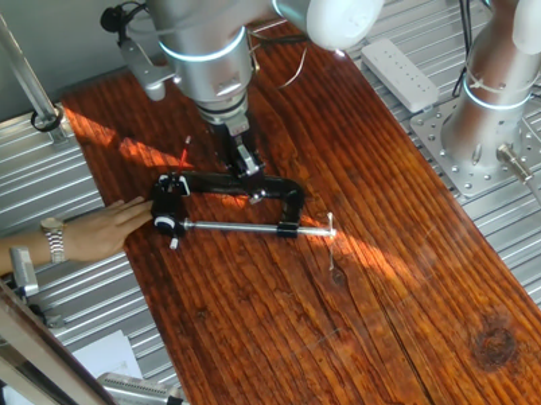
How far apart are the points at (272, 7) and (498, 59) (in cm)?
47.0
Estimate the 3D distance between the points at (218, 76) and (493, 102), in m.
0.551
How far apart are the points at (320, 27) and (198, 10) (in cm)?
13.1
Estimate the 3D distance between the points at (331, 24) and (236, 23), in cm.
12.9
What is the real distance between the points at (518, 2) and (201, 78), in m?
0.483
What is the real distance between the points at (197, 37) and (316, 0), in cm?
14.4
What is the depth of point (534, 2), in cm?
89.6
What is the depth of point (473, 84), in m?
1.099
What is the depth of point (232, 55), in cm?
72.7
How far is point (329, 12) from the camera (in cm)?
63.1
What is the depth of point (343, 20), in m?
0.646
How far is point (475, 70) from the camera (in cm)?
107.4
